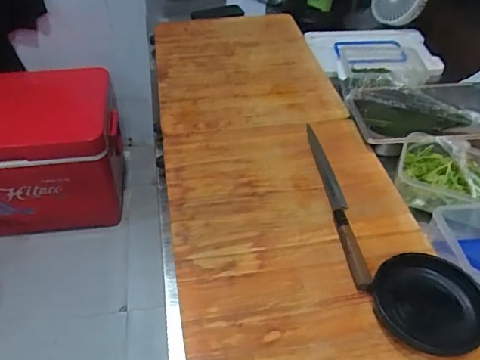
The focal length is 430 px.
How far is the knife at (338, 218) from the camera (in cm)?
70.0
